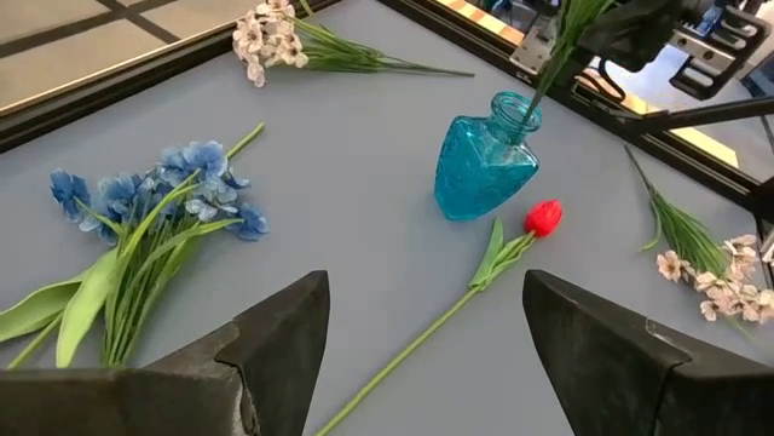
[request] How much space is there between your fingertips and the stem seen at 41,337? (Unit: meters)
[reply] Roughly 0.263 meters.
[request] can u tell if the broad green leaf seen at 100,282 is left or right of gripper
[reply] It's left for the broad green leaf seen at 100,282.
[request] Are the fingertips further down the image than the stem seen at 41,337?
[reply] No.
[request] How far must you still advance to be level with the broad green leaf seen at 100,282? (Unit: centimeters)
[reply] 12.7 centimeters or so.
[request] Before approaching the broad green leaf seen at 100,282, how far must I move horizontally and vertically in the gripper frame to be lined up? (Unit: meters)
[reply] In the gripper frame, pointing the fingers straight at the broad green leaf seen at 100,282 calls for a shift of 0.200 meters to the left and 0.068 meters down.
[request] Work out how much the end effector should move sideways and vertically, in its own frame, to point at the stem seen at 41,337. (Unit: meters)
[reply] To line the gripper up with the stem seen at 41,337 in its own frame, it should move 0.225 meters to the left and 0.092 meters down.
